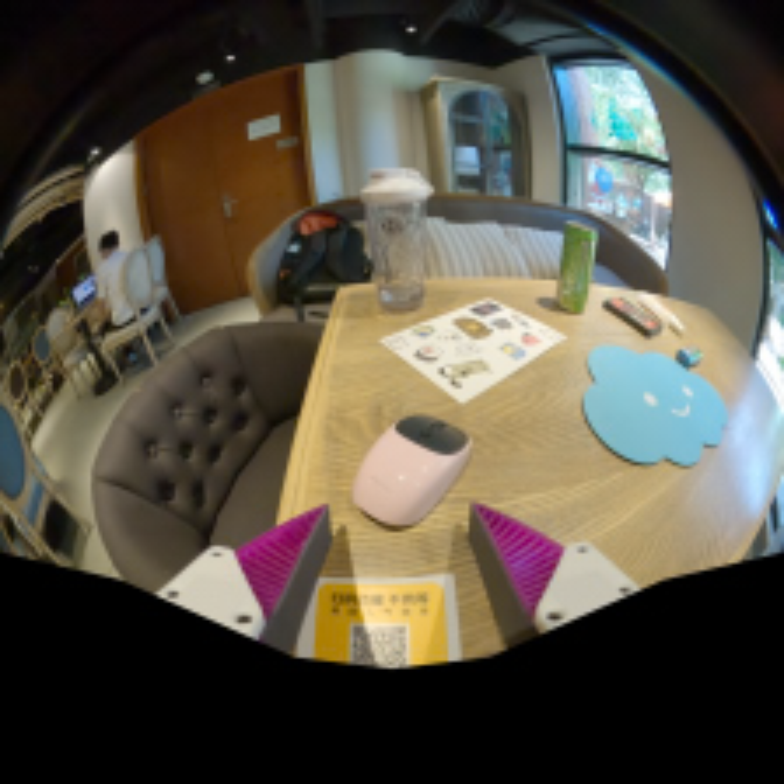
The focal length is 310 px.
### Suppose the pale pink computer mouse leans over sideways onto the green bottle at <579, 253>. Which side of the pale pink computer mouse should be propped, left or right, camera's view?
Right

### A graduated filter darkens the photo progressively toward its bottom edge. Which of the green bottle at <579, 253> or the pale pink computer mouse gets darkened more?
The pale pink computer mouse

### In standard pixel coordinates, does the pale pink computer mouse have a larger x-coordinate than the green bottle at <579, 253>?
No

